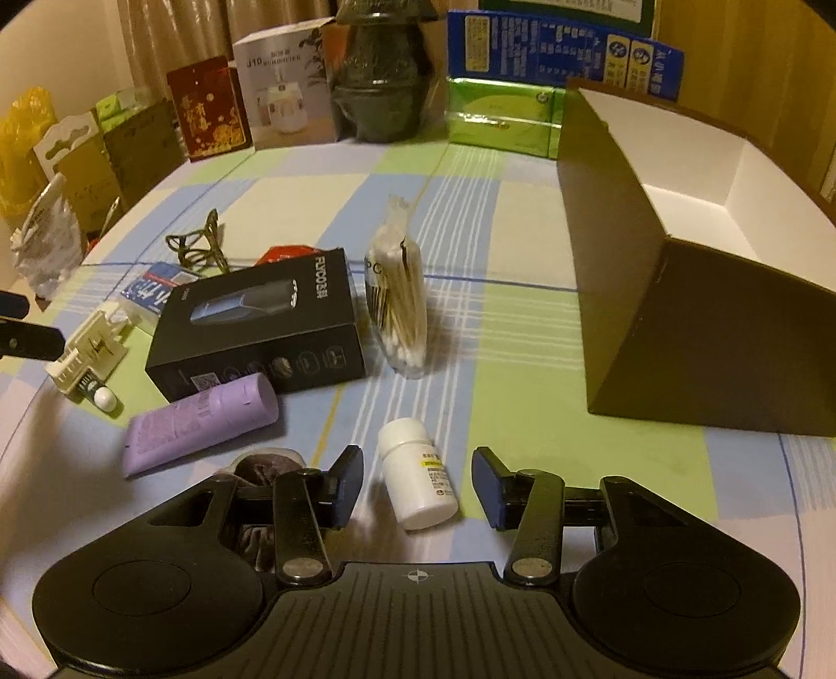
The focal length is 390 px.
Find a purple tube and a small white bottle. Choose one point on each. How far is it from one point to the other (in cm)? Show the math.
Purple tube: pixel (219, 413), depth ≈ 18.6 cm
Small white bottle: pixel (416, 479), depth ≈ 16.1 cm
Difference in the image plane ≈ 10.6 cm
Depth difference = 18.6 - 16.1 = 2.5 cm
Total distance = √(difference in the image plane² + depth difference²) = √(10.6² + 2.5²) = 10.9 cm
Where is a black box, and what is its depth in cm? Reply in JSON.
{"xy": [282, 319], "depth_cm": 20.3}
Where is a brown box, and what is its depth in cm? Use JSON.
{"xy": [704, 255], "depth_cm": 11.3}
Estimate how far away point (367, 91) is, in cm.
39.7
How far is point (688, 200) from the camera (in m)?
0.369
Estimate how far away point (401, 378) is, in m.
0.230
